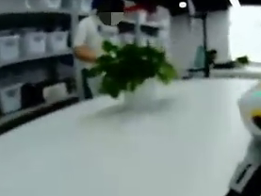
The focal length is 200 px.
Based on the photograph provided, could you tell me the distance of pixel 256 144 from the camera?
17.5 centimetres

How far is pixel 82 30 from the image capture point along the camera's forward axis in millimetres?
1556

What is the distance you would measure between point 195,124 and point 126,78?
0.342 m

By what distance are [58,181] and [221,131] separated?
0.405 meters

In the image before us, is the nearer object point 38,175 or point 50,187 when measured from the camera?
point 50,187

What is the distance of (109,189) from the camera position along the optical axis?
0.990ft

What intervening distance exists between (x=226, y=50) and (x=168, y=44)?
4.944ft

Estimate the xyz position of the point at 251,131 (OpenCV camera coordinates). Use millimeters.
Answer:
(113, 29, 164)

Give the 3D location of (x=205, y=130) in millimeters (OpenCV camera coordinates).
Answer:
(197, 83, 494)

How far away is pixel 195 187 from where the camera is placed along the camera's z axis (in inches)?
10.45

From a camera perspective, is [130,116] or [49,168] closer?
[49,168]

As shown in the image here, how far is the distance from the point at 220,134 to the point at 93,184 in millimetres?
325

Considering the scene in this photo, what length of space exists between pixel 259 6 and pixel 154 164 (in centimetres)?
532.1

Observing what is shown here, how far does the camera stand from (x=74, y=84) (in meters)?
2.953

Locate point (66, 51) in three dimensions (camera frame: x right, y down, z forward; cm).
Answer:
(-77.9, -57.0, 228.0)

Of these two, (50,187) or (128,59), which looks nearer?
(50,187)

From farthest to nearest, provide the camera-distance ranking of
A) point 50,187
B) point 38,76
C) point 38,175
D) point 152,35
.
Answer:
point 152,35 → point 38,76 → point 38,175 → point 50,187

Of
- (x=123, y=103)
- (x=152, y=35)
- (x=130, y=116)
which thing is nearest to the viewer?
(x=130, y=116)

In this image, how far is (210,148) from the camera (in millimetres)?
387

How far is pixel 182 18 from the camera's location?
496.9 centimetres

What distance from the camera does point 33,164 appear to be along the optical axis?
456mm

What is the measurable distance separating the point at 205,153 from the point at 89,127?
1.436ft

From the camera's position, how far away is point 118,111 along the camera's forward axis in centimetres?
86.3
